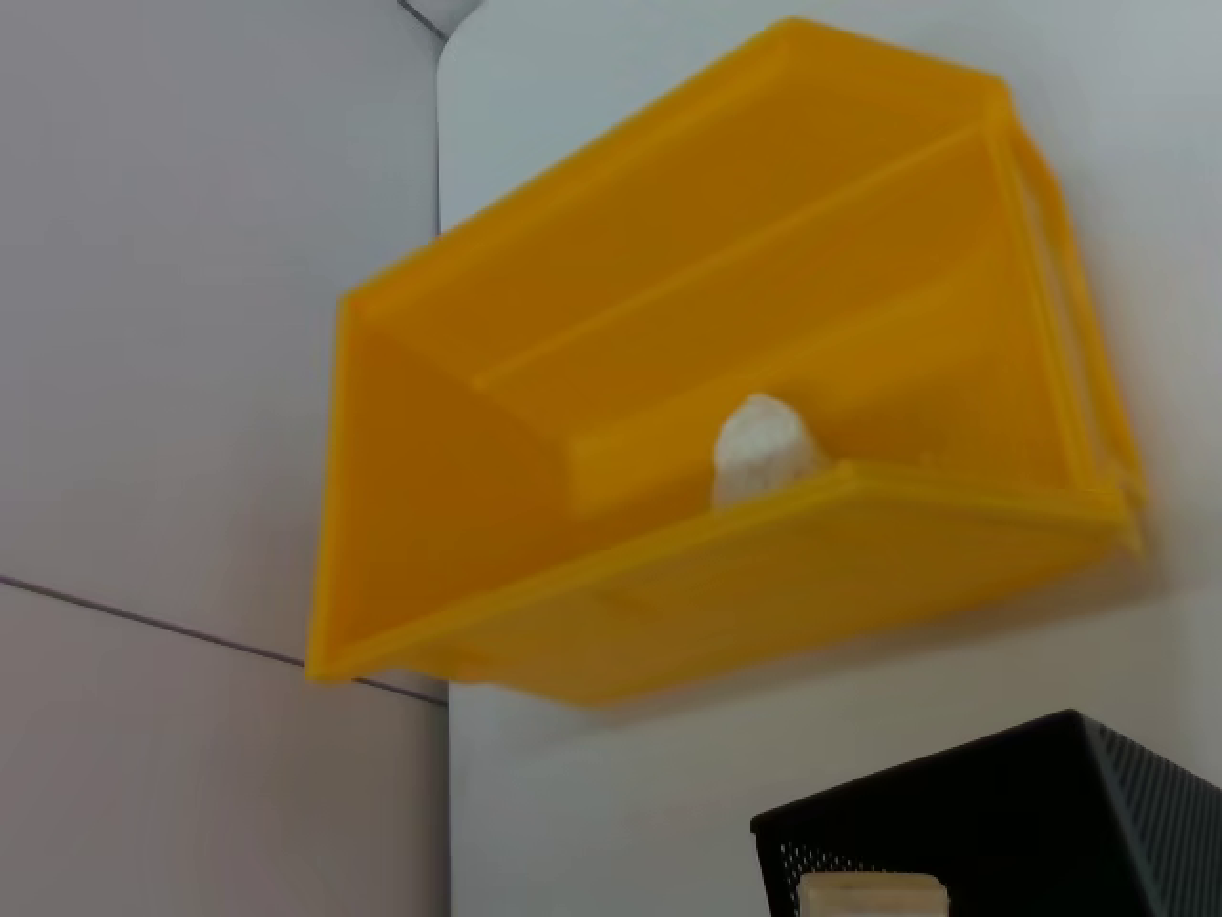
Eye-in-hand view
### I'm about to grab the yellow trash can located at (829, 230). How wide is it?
Around 227 mm, I'd say.

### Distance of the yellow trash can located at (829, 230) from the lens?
About 356 mm.

